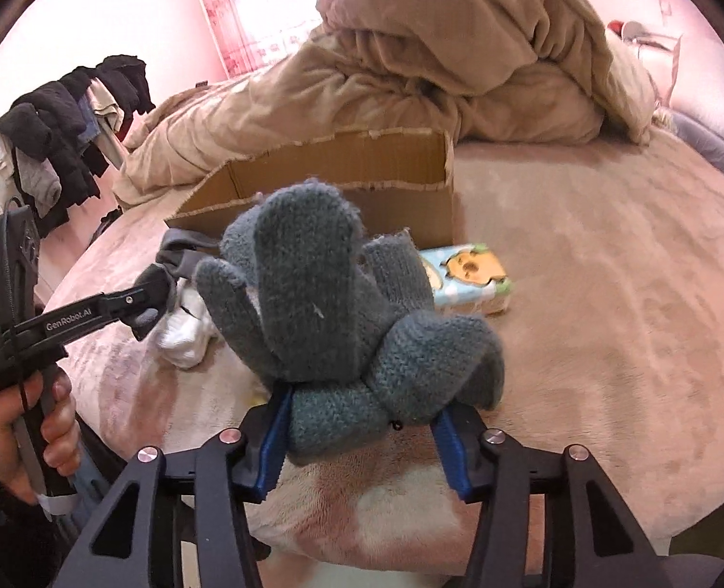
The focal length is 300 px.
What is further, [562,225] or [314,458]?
[562,225]

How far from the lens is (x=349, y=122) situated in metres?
0.383

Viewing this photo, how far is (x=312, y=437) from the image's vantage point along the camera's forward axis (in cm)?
9.1

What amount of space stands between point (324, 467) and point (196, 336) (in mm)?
125

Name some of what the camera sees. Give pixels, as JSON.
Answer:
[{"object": "box", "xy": [347, 180]}]

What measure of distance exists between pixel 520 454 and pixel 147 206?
0.817m

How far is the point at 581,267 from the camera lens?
0.177 m

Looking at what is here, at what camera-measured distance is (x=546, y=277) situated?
0.588ft

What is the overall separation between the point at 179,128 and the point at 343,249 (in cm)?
68.6

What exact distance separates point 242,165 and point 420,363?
1.046 feet

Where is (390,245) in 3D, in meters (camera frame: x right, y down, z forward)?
(0.011, -0.018, 0.111)

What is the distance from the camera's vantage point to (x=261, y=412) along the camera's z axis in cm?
8.8

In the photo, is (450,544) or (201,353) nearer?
(450,544)

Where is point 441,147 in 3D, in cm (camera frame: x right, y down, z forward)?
(7.4, -13.7, 24.7)

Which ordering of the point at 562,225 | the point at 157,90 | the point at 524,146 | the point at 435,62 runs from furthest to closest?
the point at 157,90, the point at 524,146, the point at 435,62, the point at 562,225

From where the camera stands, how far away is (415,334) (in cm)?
9.3

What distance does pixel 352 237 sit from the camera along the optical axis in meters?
0.076

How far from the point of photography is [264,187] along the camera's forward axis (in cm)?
32.0
